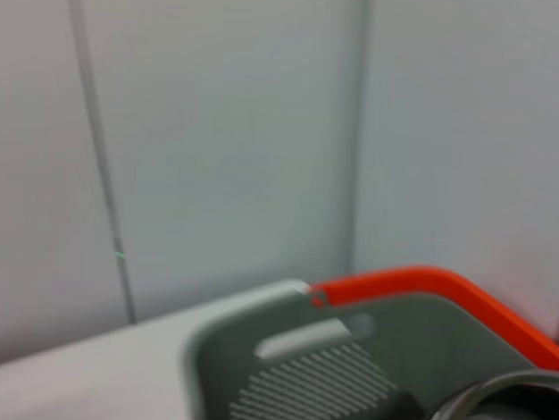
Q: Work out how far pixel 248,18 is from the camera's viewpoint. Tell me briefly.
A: The depth is 625mm.
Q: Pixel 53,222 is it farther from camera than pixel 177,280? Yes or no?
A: no
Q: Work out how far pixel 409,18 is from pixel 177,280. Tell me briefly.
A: Estimated: 451mm.
